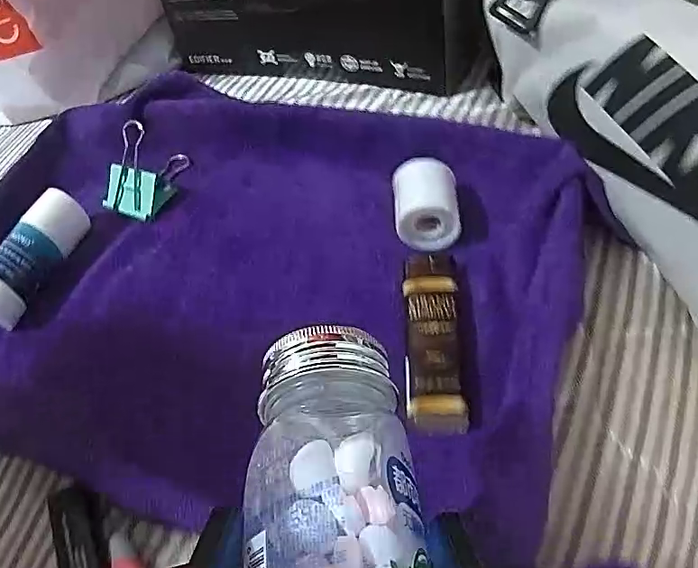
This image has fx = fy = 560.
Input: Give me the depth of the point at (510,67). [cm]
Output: The point at (510,67) has a depth from the camera of 28.8 cm.
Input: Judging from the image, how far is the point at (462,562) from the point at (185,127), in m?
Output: The distance of the point at (462,562) from the point at (185,127) is about 0.296 m.
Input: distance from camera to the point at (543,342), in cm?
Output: The range from the camera to the point at (543,342) is 18.5 cm.
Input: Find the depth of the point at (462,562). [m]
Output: The camera sees the point at (462,562) at a depth of 0.089 m.
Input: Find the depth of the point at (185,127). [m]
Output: The point at (185,127) has a depth from the camera of 0.318 m.
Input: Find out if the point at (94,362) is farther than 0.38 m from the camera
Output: no
